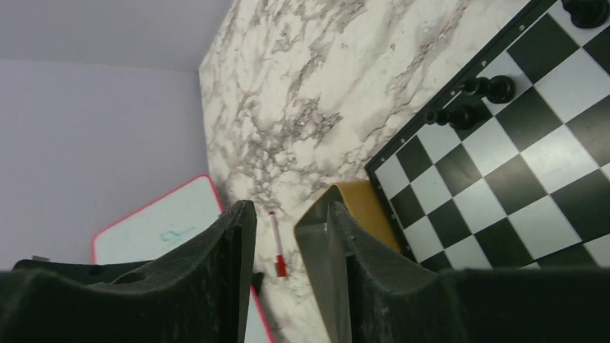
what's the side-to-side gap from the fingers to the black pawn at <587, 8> 16.0 cm right.
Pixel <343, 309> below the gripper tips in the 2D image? Yes.
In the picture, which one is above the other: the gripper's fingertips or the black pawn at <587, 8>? The black pawn at <587, 8>.
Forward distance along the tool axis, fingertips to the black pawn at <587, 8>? 10.6 cm.
